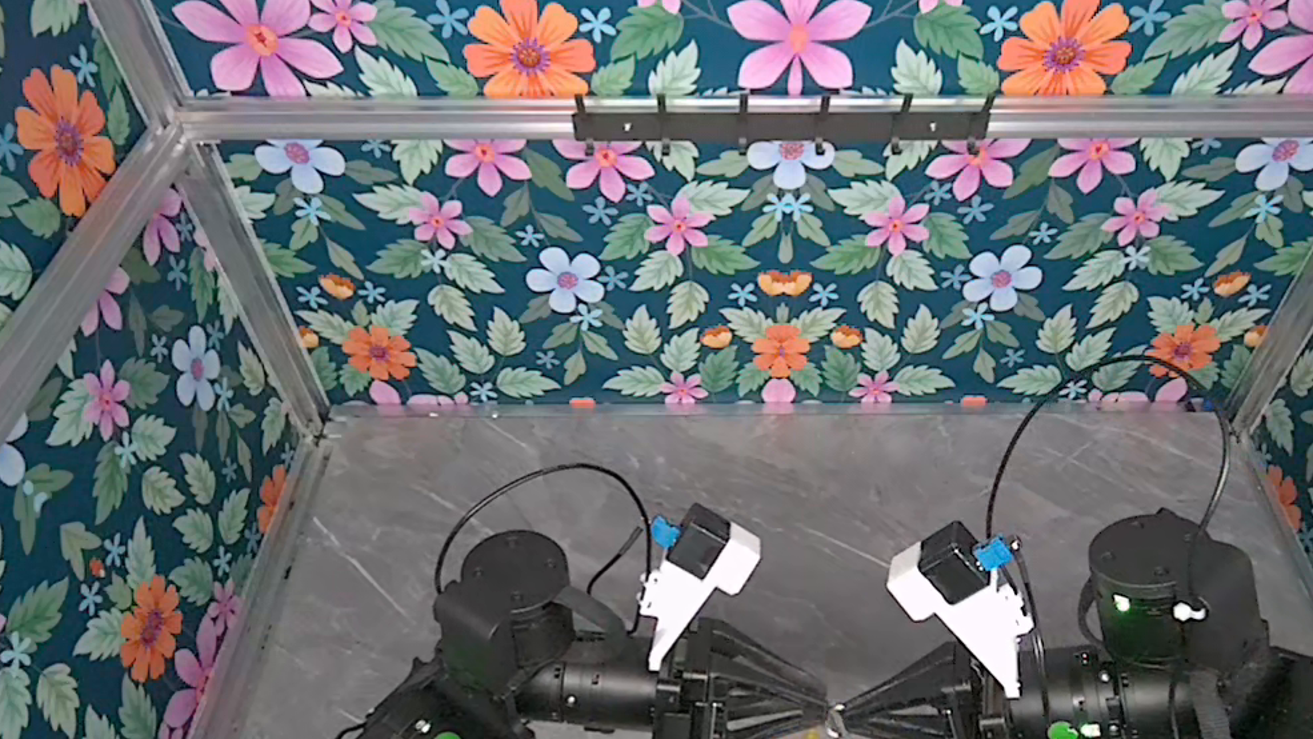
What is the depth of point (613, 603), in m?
0.570
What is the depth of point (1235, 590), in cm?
44.6
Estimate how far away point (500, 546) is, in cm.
53.7
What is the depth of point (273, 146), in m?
0.985
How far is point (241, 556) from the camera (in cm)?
112.6
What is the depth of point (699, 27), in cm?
89.9
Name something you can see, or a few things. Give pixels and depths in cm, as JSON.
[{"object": "black hook rail", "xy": [741, 128], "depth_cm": 93.5}]
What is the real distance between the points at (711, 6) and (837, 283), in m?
0.345
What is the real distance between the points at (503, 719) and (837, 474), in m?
0.707
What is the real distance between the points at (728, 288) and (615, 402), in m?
0.226
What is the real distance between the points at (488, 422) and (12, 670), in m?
0.575
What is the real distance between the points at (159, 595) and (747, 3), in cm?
80.1
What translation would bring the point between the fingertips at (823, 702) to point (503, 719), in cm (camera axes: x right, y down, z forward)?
-18.3, 0.0, -4.5
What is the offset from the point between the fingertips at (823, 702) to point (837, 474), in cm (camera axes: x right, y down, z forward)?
7.5, -15.4, 59.5
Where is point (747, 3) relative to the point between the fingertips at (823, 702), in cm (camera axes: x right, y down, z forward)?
-4.1, -56.9, 29.0
